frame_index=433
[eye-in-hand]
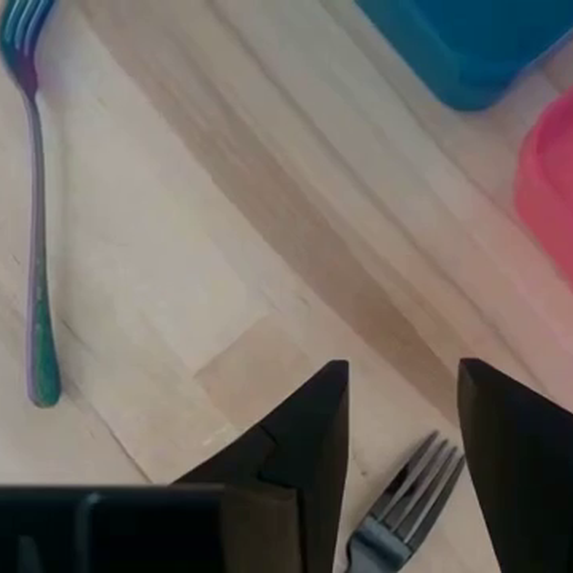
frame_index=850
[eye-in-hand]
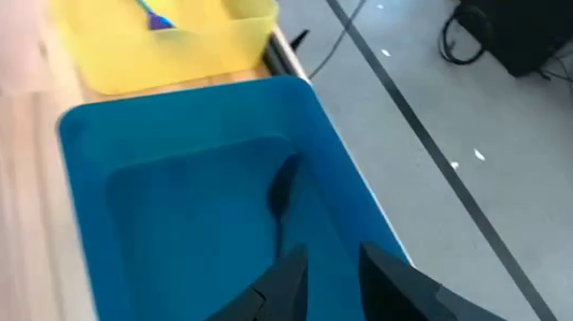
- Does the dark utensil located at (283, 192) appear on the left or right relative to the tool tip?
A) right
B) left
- B
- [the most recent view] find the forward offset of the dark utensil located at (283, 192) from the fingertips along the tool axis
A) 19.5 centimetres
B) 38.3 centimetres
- A
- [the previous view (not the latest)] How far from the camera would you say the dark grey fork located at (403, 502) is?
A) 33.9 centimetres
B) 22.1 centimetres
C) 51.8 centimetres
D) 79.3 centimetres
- B
